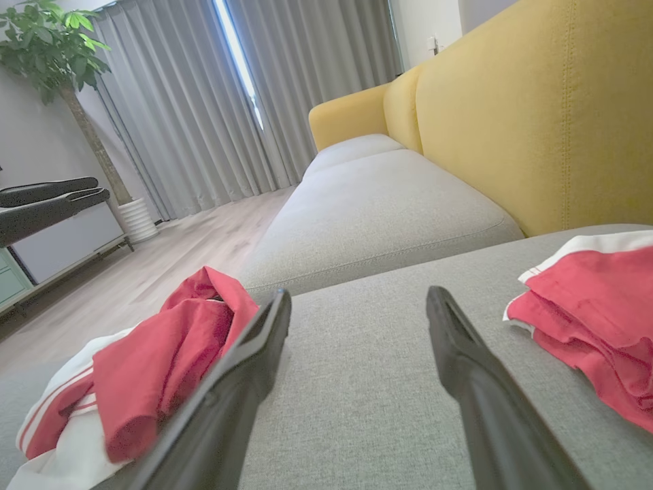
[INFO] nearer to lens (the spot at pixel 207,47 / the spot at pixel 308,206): the spot at pixel 308,206
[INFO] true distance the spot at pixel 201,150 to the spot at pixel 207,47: 3.1 feet
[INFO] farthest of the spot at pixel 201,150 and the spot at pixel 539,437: the spot at pixel 201,150
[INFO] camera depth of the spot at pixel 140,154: 12.4 feet
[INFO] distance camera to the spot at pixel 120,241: 9.5 feet
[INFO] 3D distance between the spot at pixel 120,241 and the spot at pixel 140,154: 4.3 feet
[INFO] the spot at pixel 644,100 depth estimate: 1.4 feet
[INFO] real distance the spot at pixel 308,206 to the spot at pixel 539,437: 2.9 feet
